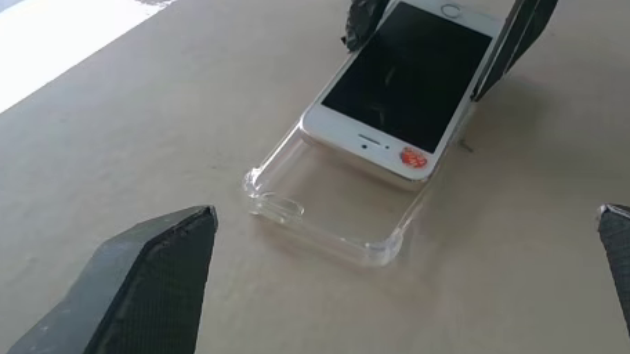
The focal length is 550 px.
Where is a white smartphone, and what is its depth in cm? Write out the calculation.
Position in the image: (393, 107)
Endpoints: (352, 54), (465, 109)
Span in the image = sqrt((465 - 352)**2 + (109 - 54)**2) = 126 px
Real span ~ 5.6 cm
Distance = focal length * real span / span in the image = 550 * 5.6 / 126 = 24.4 cm
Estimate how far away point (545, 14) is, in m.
0.22
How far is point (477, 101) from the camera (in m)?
0.24
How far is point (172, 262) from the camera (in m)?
0.08
